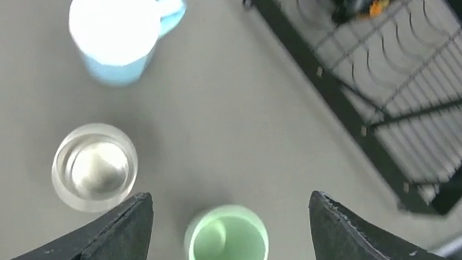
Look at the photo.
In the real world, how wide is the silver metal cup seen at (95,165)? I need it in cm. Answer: 7.8 cm
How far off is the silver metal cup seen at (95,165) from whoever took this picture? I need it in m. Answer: 0.428 m
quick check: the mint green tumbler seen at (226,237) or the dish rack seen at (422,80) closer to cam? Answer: the mint green tumbler
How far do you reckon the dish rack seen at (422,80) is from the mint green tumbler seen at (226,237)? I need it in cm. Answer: 37.8 cm
